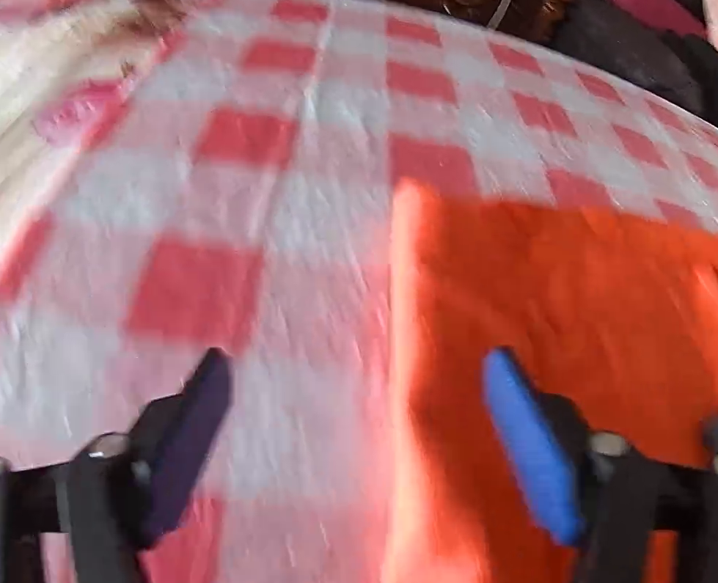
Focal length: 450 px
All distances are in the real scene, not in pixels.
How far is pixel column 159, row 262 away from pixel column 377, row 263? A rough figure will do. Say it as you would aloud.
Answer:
ten centimetres
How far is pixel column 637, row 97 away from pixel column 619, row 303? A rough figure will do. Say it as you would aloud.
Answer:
thirty-nine centimetres
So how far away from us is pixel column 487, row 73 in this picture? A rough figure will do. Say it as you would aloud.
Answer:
thirty-six centimetres
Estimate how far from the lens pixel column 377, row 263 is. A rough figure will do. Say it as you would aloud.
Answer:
twenty-one centimetres
